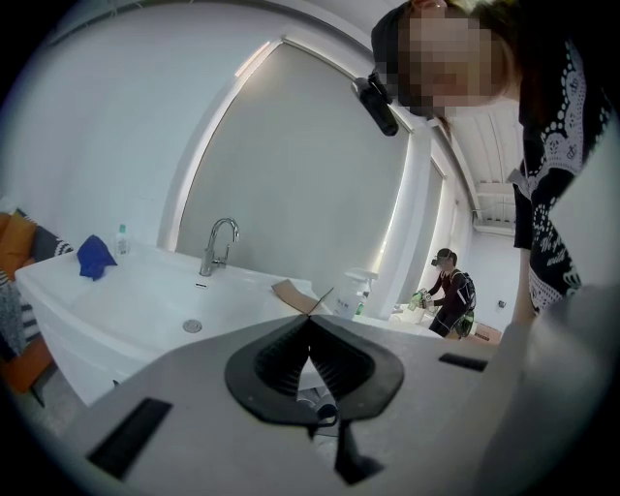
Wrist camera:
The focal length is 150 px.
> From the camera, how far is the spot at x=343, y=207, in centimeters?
104.9 cm.
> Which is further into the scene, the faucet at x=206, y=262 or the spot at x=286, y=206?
The spot at x=286, y=206.
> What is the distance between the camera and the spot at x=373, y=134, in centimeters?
104.9 cm.
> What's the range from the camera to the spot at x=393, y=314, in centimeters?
154.5 cm.
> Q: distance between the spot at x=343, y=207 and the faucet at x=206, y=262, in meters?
0.919 m.
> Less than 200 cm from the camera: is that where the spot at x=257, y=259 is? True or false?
True.
